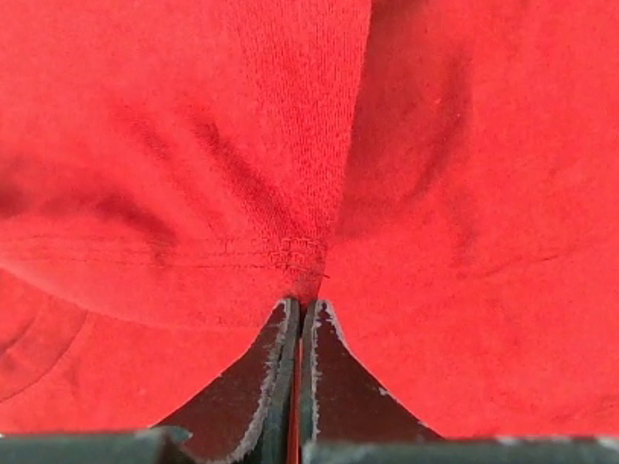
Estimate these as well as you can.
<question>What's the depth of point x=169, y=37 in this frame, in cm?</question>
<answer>21.2 centimeters.</answer>
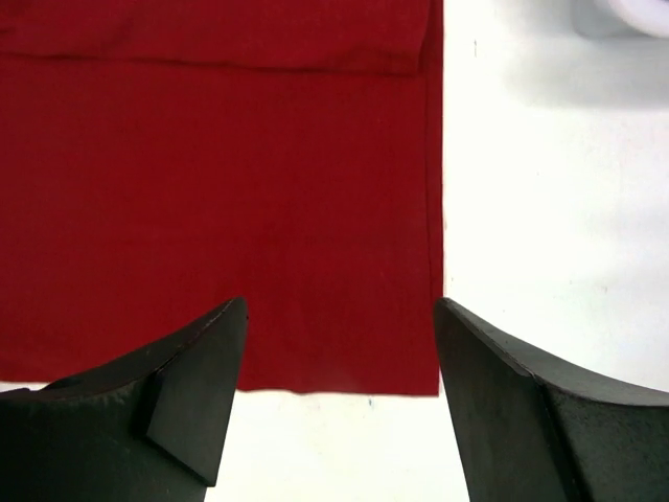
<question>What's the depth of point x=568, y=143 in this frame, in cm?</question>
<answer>28.6 centimeters.</answer>
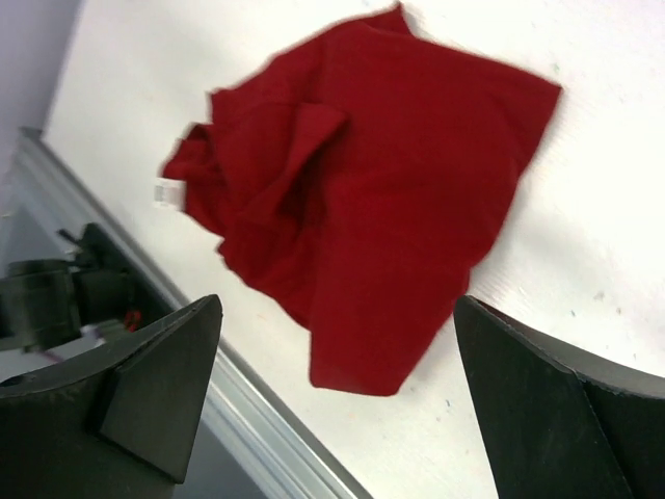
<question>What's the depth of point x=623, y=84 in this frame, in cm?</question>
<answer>25.9 centimeters.</answer>
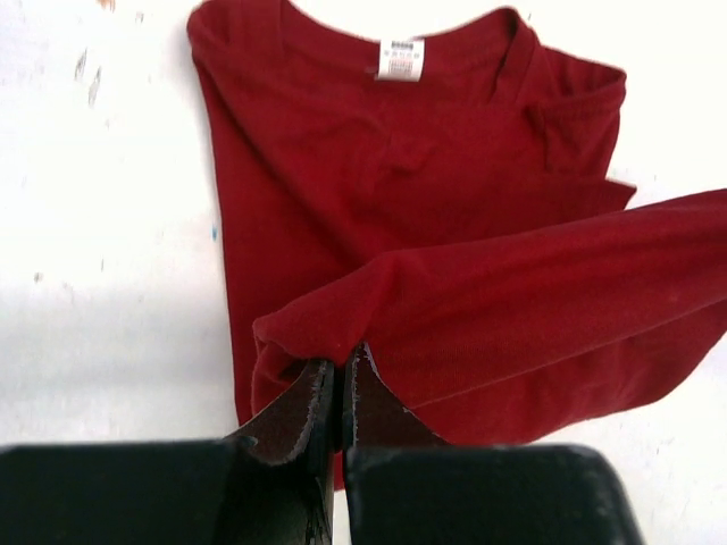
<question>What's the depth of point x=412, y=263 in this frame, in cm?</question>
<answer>16.0 centimeters.</answer>
